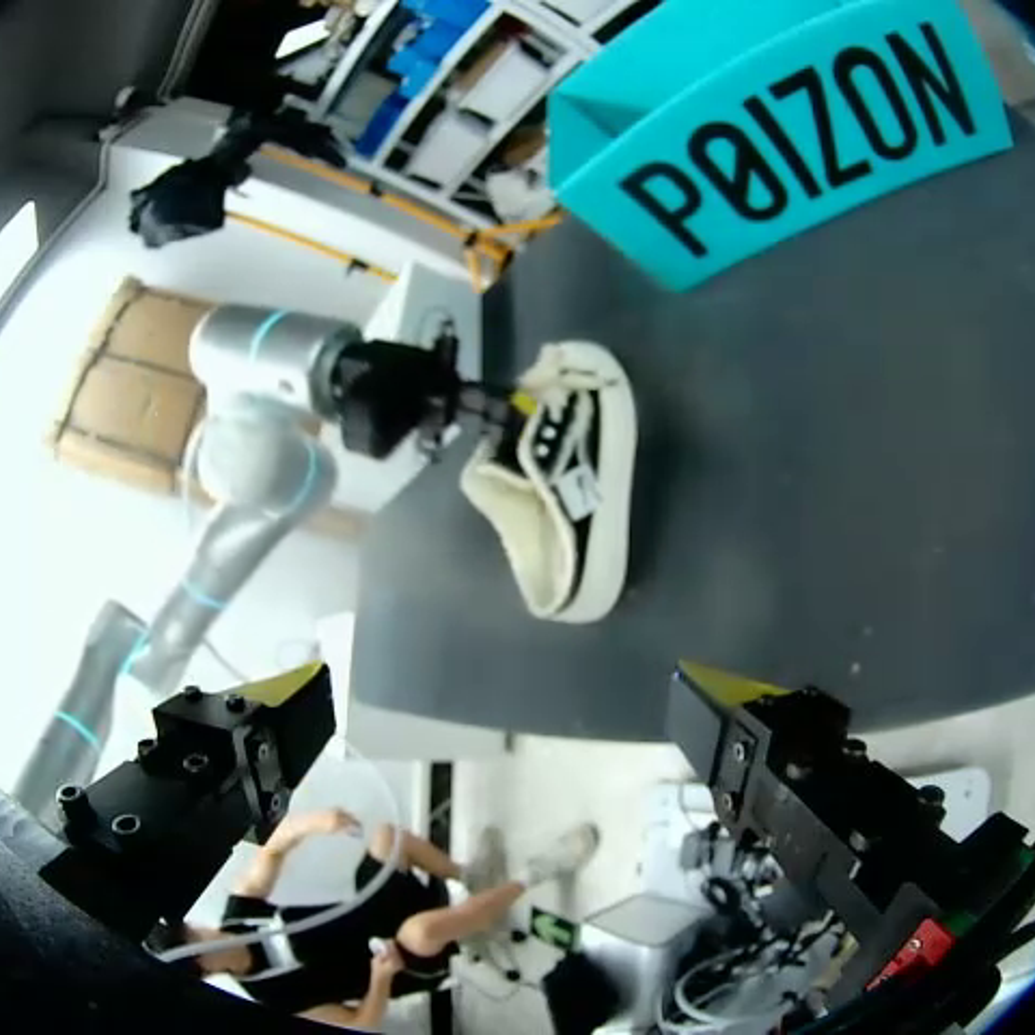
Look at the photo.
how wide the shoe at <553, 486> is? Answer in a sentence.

I'd put it at 14 centimetres.

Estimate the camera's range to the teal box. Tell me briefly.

26 centimetres, roughly.

